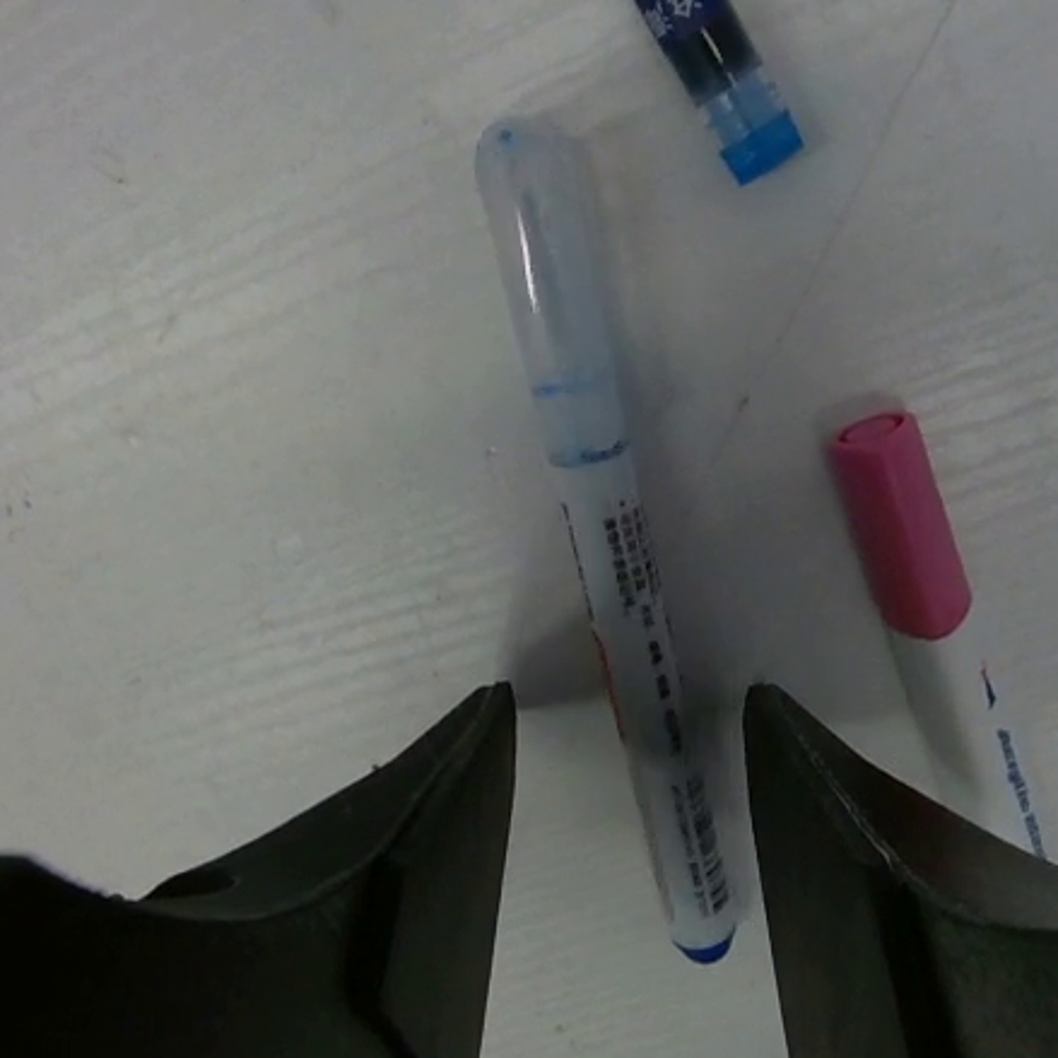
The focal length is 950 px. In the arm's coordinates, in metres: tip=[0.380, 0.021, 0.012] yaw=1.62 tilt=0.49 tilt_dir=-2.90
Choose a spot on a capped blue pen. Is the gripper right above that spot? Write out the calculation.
Capped blue pen: at (630, 608)
Spot straight below the gripper: (627, 664)
Offset right in the image ≈ 0.001 m
Offset up in the image ≈ 0.013 m
Image right, in the arm's axes = (cos(yaw), sin(yaw)) = (cos(1.62), sin(1.62)) = (-0.049, 0.999)
Image up, in the arm's axes = (-sin(yaw), cos(yaw)) = (-0.999, -0.049)
Move = offset right * image right + offset up * image up = 0.001 * (-0.049, 0.999) + 0.013 * (-0.999, -0.049) = (-0.013, 0.000) m
Goal = tip + move = (0.380, 0.021) + (-0.013, 0.000) = (0.367, 0.021) m
Distance to move = sqrt((-0.013)^2 + 0.000^2) = 0.013 m
Lined up (within 0.02 m)? 0.013 < 0.02, so yes
